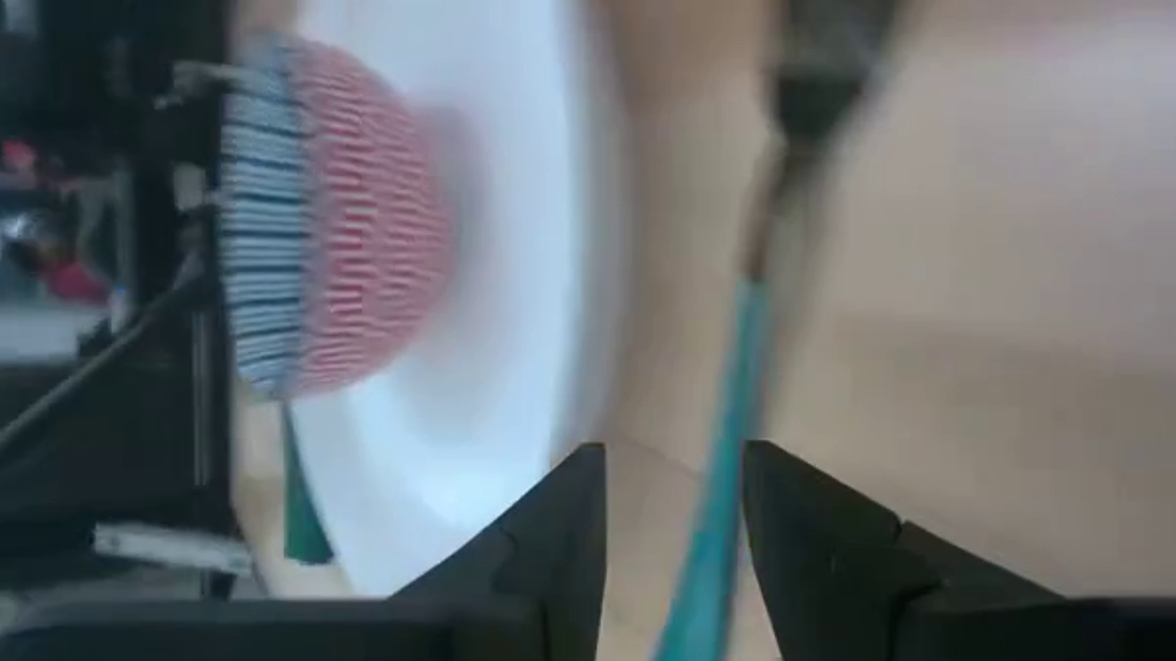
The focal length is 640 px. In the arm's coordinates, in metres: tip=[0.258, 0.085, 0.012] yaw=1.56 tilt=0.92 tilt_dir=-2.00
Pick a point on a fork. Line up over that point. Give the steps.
Fork: pixel (726, 440)
Spot straight below the gripper: (794, 440)
Offset right in the picture ≈ -0.018 m
Offset up in the picture ≈ -0.002 m
Picture right, in the arm's axes = (cos(yaw), sin(yaw)) = (cos(1.56), sin(1.56)) = (0.011, 1.000)
Picture up, in the arm's axes = (-sin(yaw), cos(yaw)) = (-1.000, 0.011)
Move = offset right × picture right + offset up × picture up = -0.018 × (0.011, 1.000) + (-0.002) × (-1.000, 0.011) = (0.002, -0.018) m
New position = tip + move = (0.258, 0.085) + (0.002, -0.018) = (0.260, 0.067) m
Length of the move = √(0.002² + (-0.018)²) = 0.018 m
Lined up before moving (within 0.02 m)? 0.018 < 0.02, so yes
